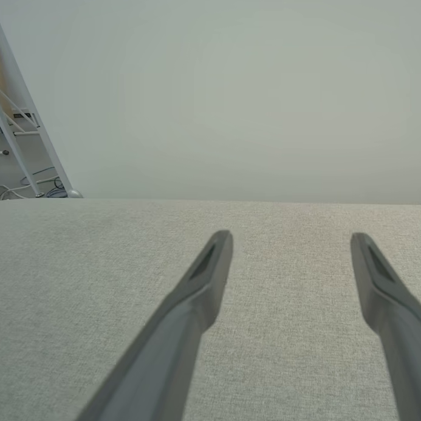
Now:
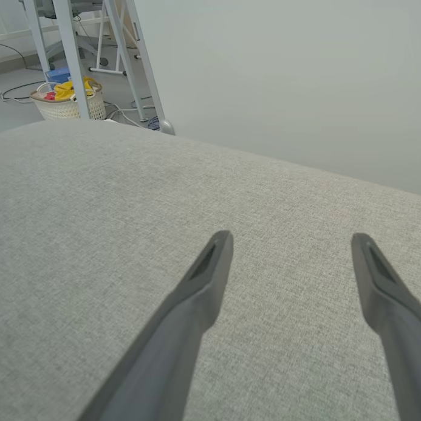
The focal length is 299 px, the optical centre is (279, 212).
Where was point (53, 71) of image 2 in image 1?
out of view
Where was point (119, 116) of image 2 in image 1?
[10, 196]
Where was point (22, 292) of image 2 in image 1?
[31, 303]
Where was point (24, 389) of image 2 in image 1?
[59, 338]
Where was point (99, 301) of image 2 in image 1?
[87, 292]
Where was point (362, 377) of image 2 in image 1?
[236, 280]
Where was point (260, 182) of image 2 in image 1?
[170, 214]
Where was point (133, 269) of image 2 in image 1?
[102, 273]
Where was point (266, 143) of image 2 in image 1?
[170, 191]
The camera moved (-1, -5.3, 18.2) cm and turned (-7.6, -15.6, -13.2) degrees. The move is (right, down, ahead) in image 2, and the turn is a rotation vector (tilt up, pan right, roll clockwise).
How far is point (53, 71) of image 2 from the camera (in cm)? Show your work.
In image 1: out of view, so can't triangulate
Depth ≈ 143.6 cm
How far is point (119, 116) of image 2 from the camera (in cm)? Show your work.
In image 1: (10, 196)
Lens distortion: too large to triangulate
Depth ≈ 146.9 cm
